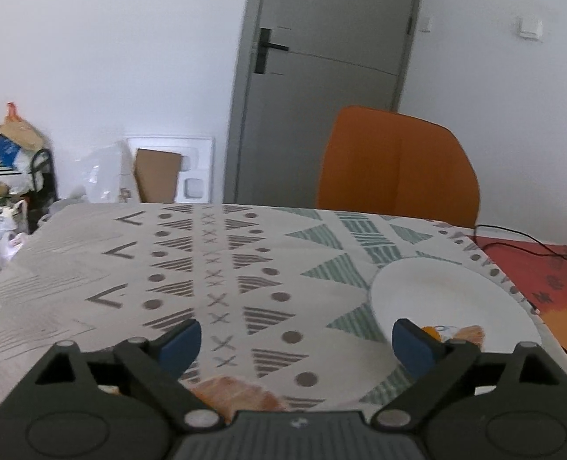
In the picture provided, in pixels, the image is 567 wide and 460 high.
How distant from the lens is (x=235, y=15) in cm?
131.8

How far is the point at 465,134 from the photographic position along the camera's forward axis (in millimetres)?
1144

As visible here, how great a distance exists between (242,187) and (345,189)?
3.576 feet

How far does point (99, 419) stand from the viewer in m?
0.052

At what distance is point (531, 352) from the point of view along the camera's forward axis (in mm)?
73

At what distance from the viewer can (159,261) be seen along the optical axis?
357 mm

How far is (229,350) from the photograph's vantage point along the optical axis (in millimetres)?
266

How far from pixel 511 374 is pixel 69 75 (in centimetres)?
188.6

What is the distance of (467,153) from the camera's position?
113.8 centimetres

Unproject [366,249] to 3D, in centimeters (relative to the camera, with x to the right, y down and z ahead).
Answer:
(11.3, 2.7, 43.8)

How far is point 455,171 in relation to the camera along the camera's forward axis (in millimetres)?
785

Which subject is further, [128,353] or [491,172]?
[491,172]

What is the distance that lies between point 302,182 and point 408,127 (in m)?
1.010

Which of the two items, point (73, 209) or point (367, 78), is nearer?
point (73, 209)

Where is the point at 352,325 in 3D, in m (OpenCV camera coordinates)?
(0.068, 0.094, 0.308)

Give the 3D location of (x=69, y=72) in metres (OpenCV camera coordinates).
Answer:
(-1.103, -0.818, 1.275)

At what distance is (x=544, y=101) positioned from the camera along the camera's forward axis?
2.413 ft

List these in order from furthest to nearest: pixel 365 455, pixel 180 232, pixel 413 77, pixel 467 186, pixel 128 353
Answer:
1. pixel 413 77
2. pixel 467 186
3. pixel 180 232
4. pixel 128 353
5. pixel 365 455

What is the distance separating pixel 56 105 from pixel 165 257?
1603 mm

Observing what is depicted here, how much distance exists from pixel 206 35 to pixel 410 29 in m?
1.057

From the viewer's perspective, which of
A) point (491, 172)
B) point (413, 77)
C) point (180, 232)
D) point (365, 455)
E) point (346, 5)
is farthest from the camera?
point (413, 77)

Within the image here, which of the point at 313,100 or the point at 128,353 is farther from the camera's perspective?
the point at 313,100

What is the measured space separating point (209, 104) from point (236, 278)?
139.2cm
